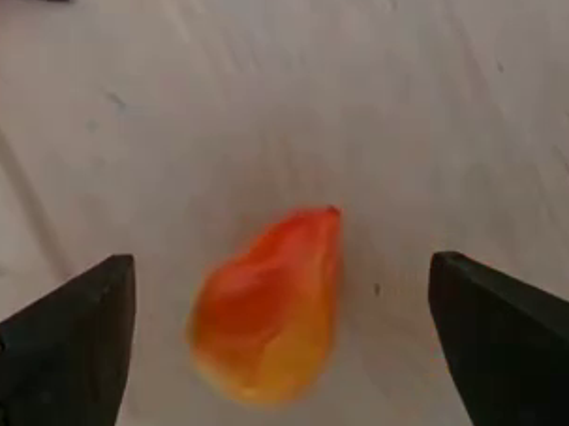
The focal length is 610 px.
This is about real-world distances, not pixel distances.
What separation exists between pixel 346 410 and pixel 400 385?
12mm

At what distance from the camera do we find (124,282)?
0.095 metres

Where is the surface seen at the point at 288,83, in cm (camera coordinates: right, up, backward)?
(0.1, 2.6, -12.3)

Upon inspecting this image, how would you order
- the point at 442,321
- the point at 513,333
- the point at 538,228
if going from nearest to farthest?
the point at 513,333
the point at 442,321
the point at 538,228

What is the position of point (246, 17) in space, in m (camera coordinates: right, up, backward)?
(-0.008, 0.040, -0.122)

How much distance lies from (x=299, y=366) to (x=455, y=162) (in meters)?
0.052

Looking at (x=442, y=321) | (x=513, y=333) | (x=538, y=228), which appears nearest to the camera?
(x=513, y=333)

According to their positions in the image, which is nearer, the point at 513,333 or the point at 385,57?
the point at 513,333

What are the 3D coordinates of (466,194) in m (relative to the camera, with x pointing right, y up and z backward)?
(0.036, 0.004, -0.126)

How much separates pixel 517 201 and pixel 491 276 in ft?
0.112

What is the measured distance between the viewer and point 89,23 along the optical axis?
12.2cm

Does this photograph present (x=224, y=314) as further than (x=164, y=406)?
No

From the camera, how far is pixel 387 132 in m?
0.125

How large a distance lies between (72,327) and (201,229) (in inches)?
2.13

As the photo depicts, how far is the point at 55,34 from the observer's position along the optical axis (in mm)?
122

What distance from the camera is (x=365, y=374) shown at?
13.0 centimetres

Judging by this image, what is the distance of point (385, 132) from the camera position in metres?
0.125

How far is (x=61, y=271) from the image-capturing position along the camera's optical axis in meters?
0.127

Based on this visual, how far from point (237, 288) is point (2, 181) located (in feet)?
0.196

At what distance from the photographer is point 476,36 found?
0.123 meters

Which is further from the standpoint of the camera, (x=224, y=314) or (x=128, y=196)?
(x=128, y=196)

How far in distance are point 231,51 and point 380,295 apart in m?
0.058

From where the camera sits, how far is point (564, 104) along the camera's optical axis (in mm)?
124
